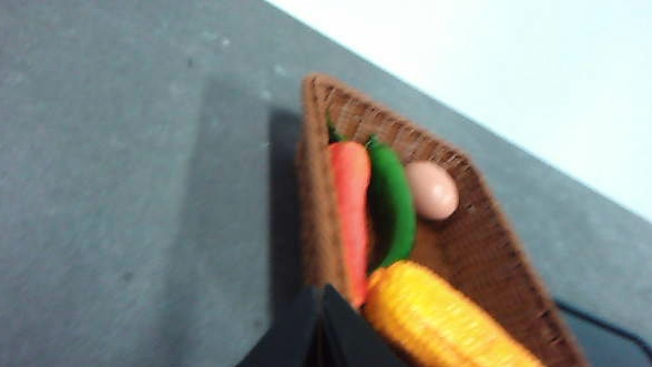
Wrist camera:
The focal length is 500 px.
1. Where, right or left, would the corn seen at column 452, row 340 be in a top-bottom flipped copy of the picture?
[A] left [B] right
B
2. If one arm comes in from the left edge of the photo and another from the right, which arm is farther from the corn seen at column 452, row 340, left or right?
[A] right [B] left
B
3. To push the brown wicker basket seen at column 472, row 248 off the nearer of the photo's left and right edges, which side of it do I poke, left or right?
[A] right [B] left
B
